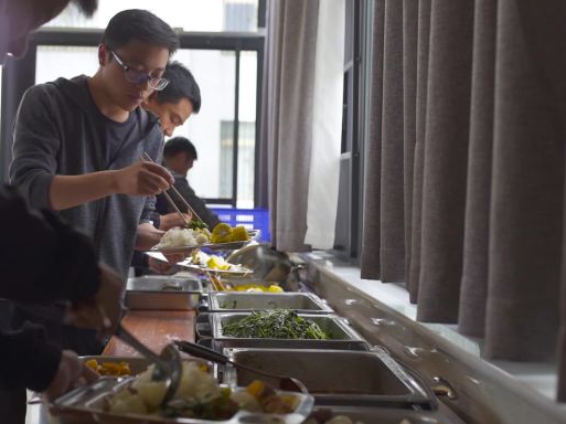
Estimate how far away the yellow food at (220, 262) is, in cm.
332.2
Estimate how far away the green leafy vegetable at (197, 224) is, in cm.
268.3
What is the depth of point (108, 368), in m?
1.542
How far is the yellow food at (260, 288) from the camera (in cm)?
315.6
